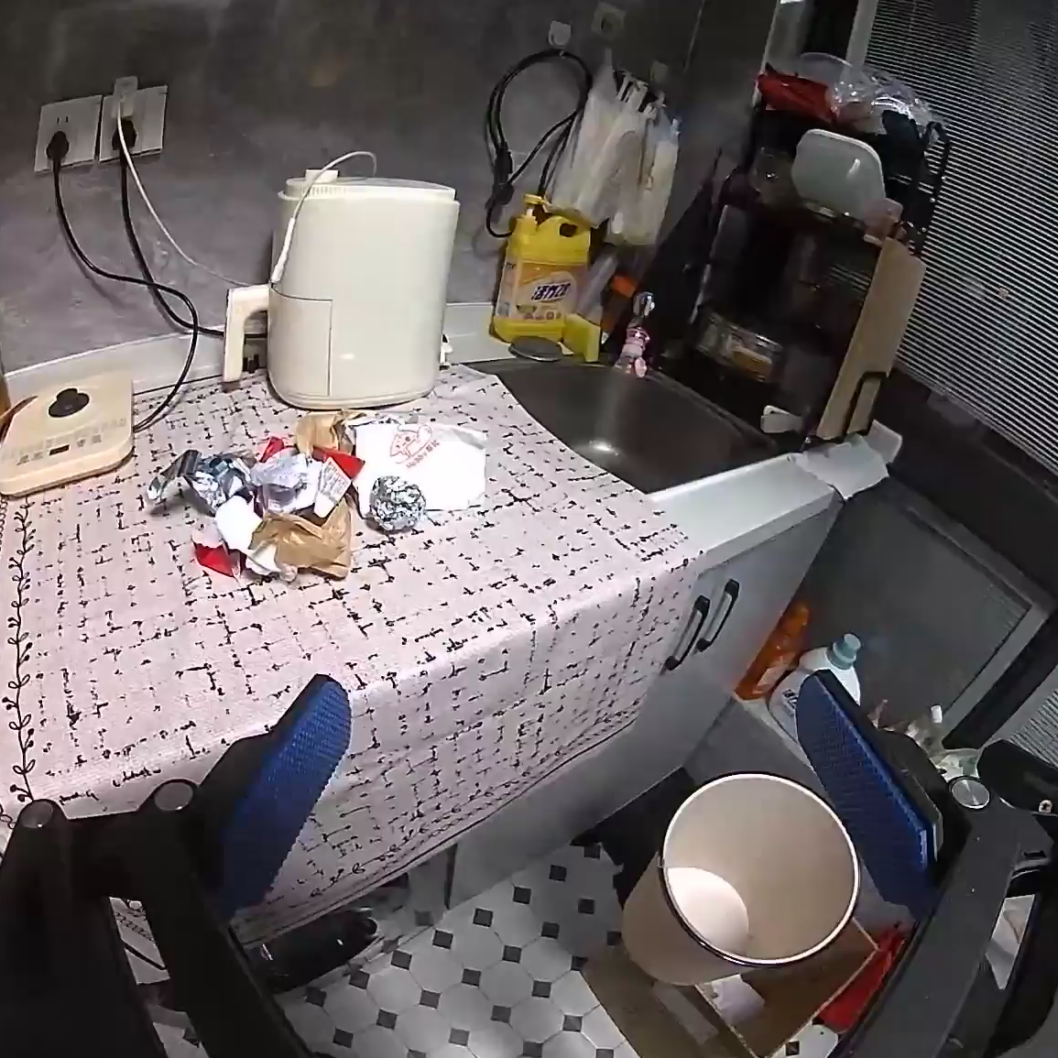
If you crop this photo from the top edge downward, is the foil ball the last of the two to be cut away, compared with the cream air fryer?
yes
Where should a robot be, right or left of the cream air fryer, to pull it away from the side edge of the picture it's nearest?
right
